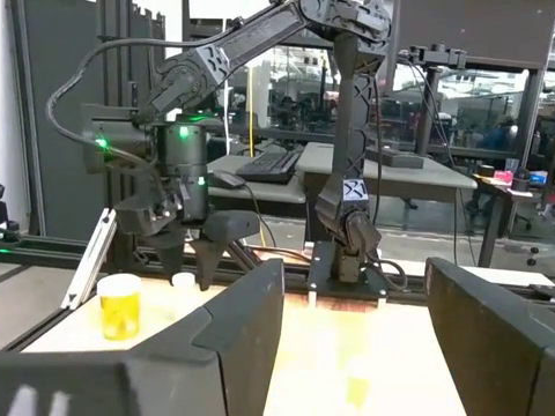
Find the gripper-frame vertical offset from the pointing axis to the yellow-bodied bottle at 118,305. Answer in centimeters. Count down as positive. 19.7
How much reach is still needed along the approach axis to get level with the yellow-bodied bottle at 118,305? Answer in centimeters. 25.8
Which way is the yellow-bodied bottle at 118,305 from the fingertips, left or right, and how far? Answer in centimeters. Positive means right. -24.5
